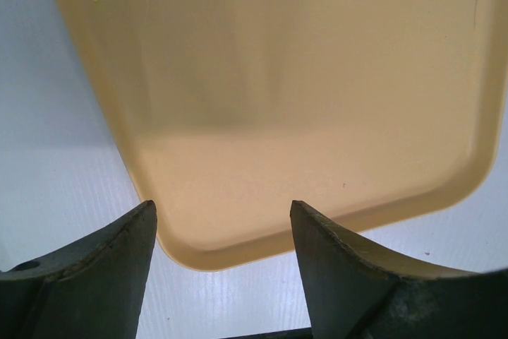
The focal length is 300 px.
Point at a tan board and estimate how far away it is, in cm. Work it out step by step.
Pixel: (321, 102)
Edges: (113, 135), (498, 135)
Size in the image = 498 - 113 = 385 px
True size ≈ 24.1 cm
Distance = focal length * true size / size in the image = 300 * 24.1 / 385 = 18.8 cm
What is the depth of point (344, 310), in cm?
8.3
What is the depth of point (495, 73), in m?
0.179
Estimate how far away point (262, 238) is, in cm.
21.6
